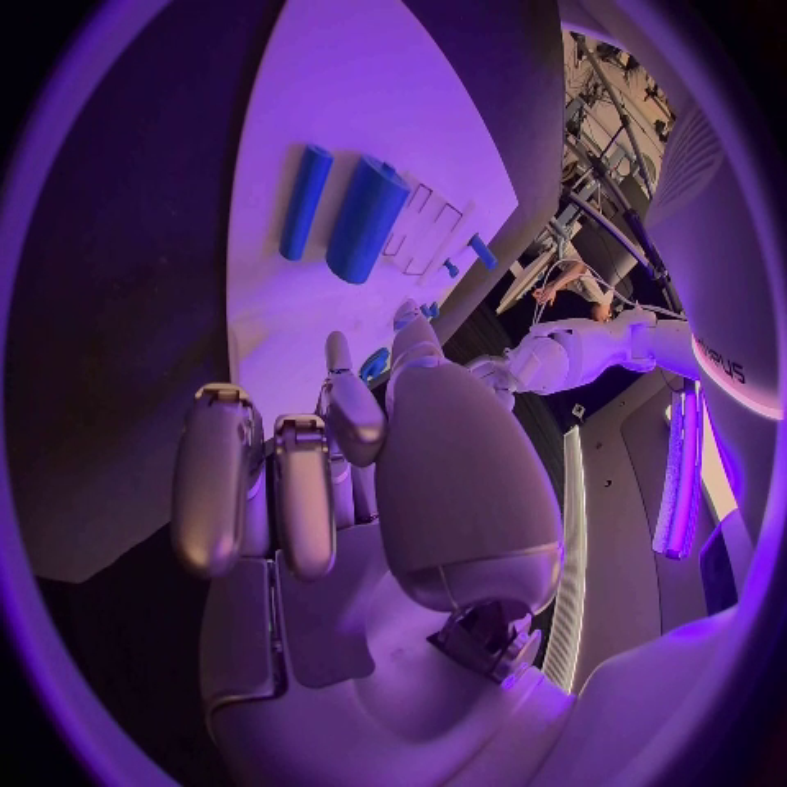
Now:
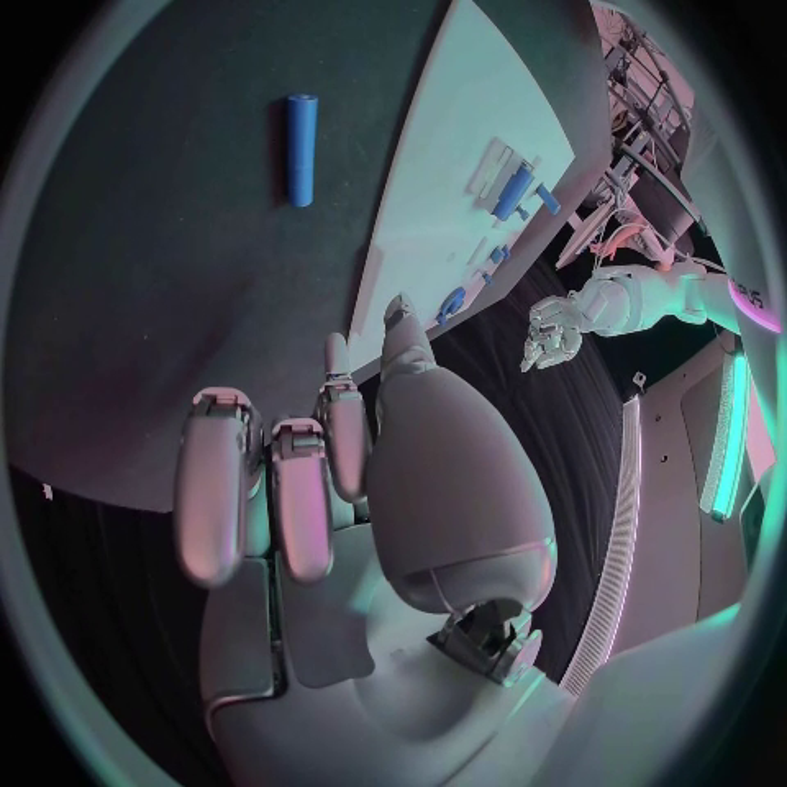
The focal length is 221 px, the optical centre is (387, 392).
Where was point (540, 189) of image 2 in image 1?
[474, 241]
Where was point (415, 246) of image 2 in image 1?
[300, 320]
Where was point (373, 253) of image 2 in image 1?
[235, 337]
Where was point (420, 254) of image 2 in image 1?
[311, 328]
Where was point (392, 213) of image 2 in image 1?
[249, 289]
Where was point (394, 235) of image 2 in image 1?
[261, 313]
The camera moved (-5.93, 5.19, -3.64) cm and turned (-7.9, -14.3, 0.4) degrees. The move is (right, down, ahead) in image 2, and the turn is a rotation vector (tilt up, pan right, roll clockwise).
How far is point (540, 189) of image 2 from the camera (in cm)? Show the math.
Same point in image 1: (474, 241)
Lens distortion: too large to triangulate
Estimated depth ≈ 22.8 cm
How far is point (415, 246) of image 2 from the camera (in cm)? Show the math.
Same point in image 1: (300, 320)
Lens distortion: too large to triangulate
Estimated depth ≈ 21.6 cm
